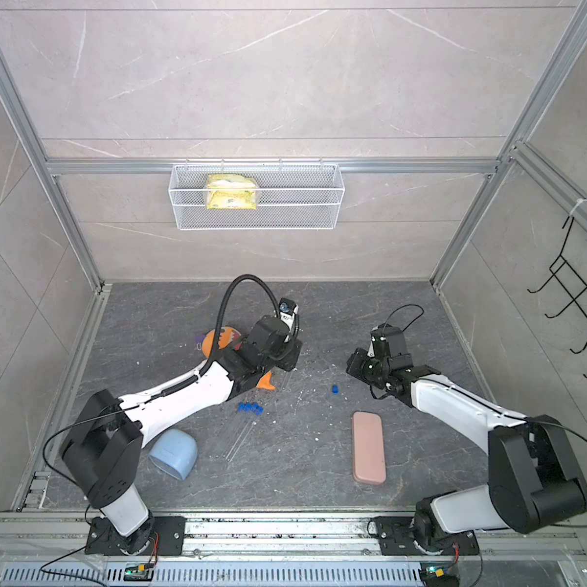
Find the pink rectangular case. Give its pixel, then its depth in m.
(367, 433), 0.871 m
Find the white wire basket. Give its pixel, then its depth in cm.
(315, 200), 90.3 cm
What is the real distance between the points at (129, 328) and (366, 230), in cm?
80.2
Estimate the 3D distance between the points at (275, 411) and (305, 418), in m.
0.081
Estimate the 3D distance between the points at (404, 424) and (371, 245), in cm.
55.7
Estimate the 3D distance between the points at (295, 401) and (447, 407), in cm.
44.2
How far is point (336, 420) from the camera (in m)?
0.922
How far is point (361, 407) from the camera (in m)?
0.943
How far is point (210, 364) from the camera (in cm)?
58.0
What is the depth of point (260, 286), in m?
0.695
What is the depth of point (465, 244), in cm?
112.0
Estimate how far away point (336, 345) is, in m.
1.072
